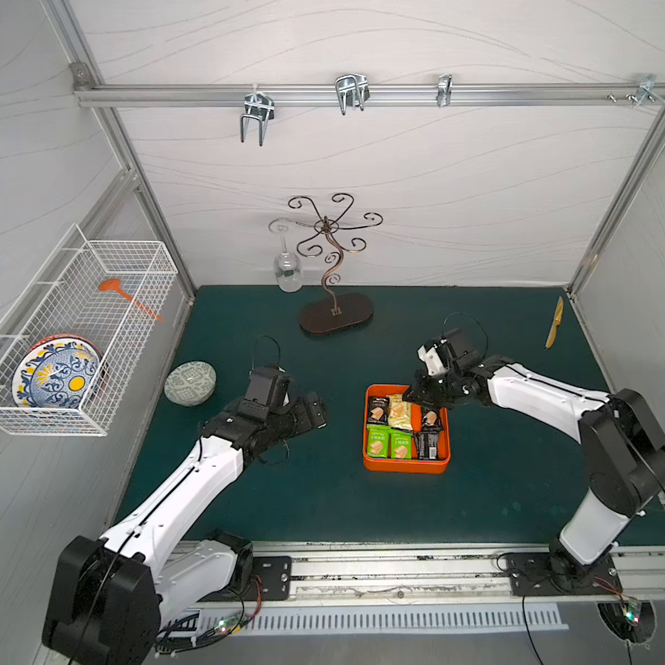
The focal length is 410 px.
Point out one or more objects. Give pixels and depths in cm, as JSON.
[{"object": "black chocolate bar packet", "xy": [428, 437], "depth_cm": 90.0}, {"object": "aluminium base rail", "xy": [322, 573], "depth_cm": 76.2}, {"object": "metal hook right end", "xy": [646, 89], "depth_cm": 77.8}, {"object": "wooden knife", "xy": [550, 342], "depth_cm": 110.3}, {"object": "green patterned ceramic bowl", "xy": [187, 383], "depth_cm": 100.1}, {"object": "orange plastic spoon", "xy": [108, 284], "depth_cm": 79.1}]
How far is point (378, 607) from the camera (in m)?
0.73
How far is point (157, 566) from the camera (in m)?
0.43
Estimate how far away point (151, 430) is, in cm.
93.4
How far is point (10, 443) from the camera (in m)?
0.63
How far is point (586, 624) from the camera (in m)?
0.71
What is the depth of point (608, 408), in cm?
51.8
